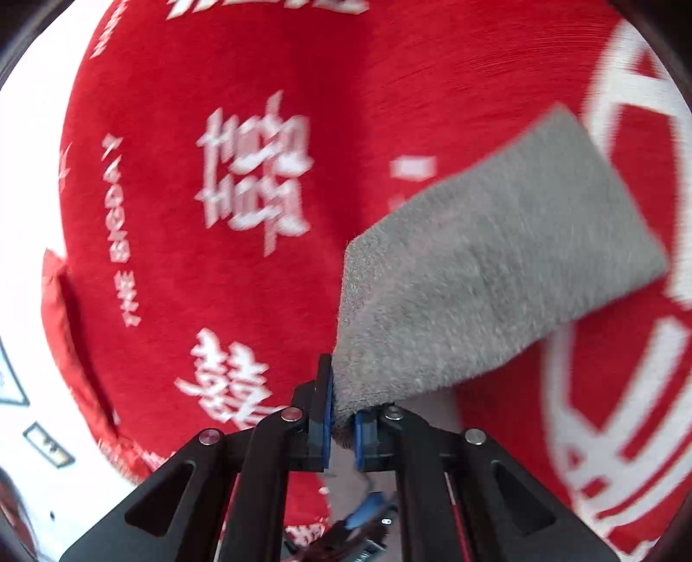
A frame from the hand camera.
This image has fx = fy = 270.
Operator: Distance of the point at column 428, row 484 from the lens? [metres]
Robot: About 0.049 metres.
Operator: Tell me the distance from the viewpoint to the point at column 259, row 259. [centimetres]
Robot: 31.7 centimetres.
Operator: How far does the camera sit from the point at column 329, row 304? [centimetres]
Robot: It's roughly 33.9 centimetres from the lens.
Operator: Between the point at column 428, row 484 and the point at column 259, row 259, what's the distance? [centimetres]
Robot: roughly 30.6 centimetres
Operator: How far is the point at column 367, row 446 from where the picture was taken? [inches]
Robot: Roughly 2.9 inches from the viewpoint.
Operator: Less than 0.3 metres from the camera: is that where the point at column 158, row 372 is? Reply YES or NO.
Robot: NO
